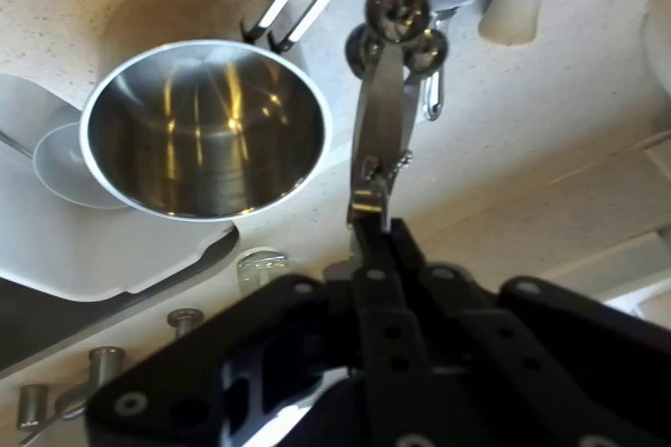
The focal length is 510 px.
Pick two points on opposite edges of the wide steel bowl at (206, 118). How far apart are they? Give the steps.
Real span ≈ 16.7 cm
Edges: (80, 130), (329, 130)
Span in the image = 329 − 80 = 249 px
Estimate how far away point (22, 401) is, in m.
0.90
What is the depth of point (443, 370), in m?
0.10
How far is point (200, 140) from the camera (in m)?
0.45
